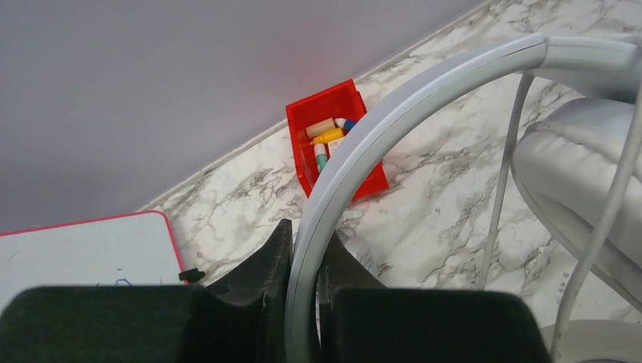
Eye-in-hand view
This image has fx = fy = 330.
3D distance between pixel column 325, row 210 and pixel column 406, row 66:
57.0 cm
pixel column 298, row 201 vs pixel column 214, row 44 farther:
pixel column 298, row 201
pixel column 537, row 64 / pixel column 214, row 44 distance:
47.6 cm
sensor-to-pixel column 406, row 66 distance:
59.2 cm
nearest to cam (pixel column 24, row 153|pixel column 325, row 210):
pixel column 325, row 210
